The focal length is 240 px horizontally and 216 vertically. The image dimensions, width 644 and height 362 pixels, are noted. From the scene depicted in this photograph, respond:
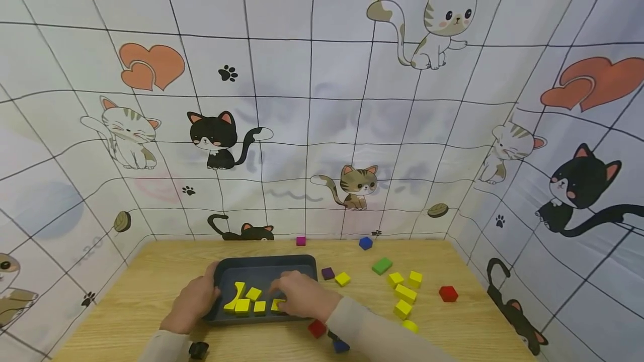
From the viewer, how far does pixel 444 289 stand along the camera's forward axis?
0.61 meters

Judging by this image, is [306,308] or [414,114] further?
[414,114]

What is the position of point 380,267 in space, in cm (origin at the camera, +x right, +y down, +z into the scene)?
(18.0, 27.3, 68.8)

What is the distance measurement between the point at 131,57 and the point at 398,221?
78.3cm

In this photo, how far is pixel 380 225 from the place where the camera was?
0.76 m

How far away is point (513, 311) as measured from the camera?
55.0 centimetres

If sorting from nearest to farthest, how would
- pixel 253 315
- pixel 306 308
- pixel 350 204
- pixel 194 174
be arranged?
pixel 306 308
pixel 253 315
pixel 194 174
pixel 350 204

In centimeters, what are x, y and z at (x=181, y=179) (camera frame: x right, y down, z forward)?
(-35.9, -0.6, 62.9)

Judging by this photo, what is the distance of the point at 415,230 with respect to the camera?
2.603 feet

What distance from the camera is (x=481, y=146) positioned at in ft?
1.97

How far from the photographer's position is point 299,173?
2.087 ft

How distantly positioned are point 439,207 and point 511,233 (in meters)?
0.22

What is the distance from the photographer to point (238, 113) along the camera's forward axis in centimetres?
53.5

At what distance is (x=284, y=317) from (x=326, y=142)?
466 mm

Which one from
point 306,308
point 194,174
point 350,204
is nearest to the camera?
point 306,308

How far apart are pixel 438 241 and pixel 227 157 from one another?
724 mm

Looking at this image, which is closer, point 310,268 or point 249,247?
point 310,268

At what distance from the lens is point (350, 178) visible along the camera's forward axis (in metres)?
0.65

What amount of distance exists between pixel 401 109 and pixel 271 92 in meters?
0.30

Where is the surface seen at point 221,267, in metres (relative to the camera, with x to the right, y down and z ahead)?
(-0.273, 0.269, 0.674)

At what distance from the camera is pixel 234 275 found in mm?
643

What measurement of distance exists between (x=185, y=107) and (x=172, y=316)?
1.530 ft

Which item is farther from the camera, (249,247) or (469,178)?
(249,247)
